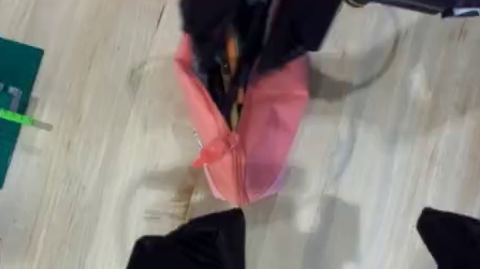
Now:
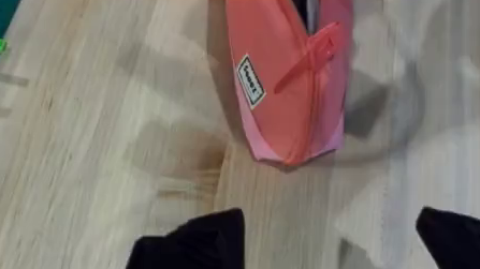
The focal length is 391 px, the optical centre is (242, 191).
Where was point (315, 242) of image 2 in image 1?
[252, 260]
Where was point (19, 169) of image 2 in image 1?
[49, 195]
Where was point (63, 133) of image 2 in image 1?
[78, 169]
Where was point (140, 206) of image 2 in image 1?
[130, 226]
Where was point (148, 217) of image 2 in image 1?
[136, 234]
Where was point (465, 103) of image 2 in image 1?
[396, 153]
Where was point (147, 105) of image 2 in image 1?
[138, 148]
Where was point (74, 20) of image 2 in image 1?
[84, 73]
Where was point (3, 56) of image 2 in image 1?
[32, 107]
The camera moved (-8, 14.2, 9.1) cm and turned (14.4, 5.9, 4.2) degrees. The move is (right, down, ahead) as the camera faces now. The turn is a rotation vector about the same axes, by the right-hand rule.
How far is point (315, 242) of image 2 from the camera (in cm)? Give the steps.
Same point in image 1: (252, 260)
Lens distortion: small
Without the rotation = (252, 260) rotated by (-14.4, -5.9, -4.2) degrees = (220, 369)
Parallax in y = 369 - 242 = 127 px
Pixels from centre = 369 - 191 = 178 px
Depth = (focal length * move down - pixels from centre * move ahead) / parallax = (391 * 14.2 - 178 * 9.1) / 127 = (5552.2 - 1619.8) / 127 = 3932.4 / 127 = 31.0 cm
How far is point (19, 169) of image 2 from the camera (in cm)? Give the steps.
Same point in image 1: (49, 195)
Lens distortion: small
Without the rotation = (49, 195) rotated by (-14.4, -5.9, -4.2) degrees = (-9, 317)
Parallax in y = 317 - 169 = 148 px
Pixels from centre = 317 - 191 = 126 px
Depth = (focal length * move down - pixels from centre * move ahead) / parallax = (391 * 14.2 - 126 * 9.1) / 148 = (5552.2 - 1146.6) / 148 = 4405.6 / 148 = 29.8 cm
